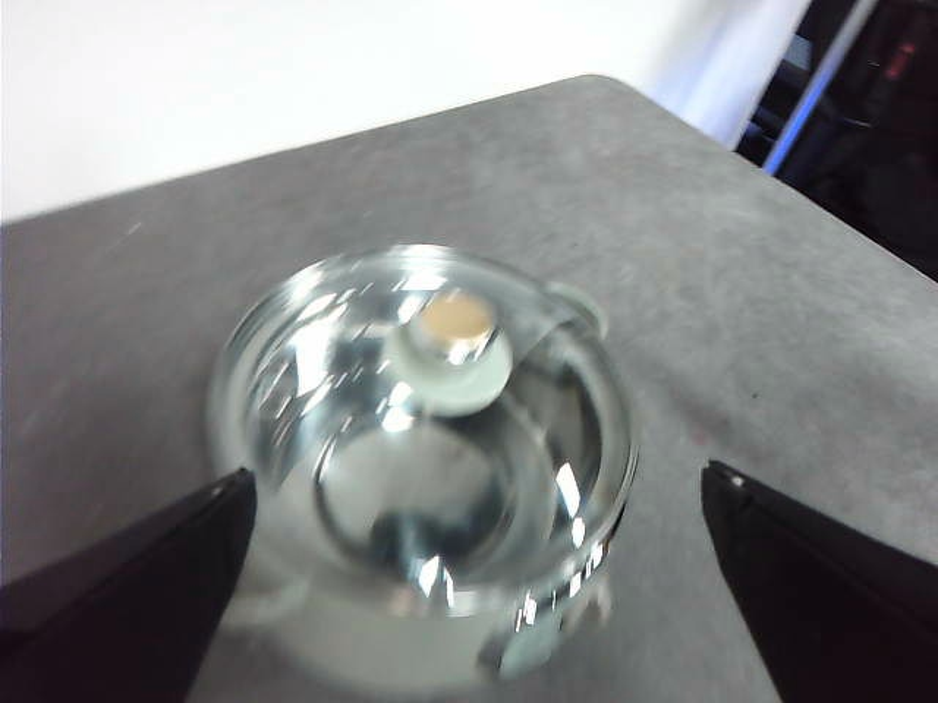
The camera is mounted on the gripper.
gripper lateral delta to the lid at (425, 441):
0.042 meters to the left
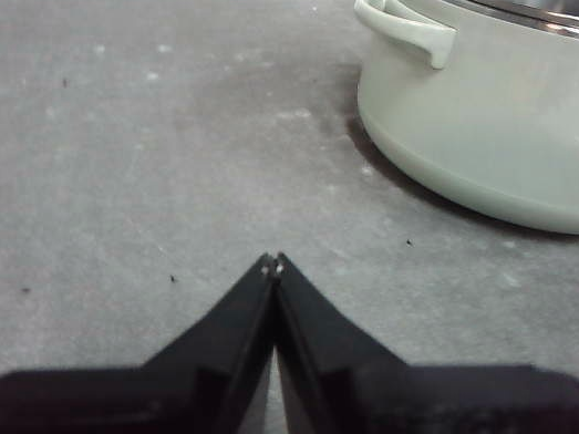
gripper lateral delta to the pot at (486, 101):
0.121 meters to the right
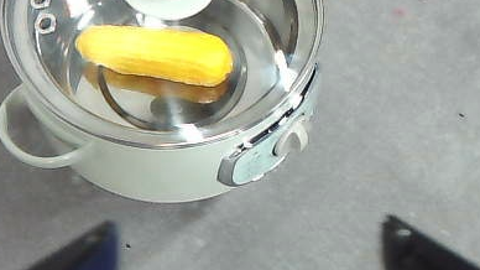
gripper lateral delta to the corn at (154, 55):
0.076 meters to the left
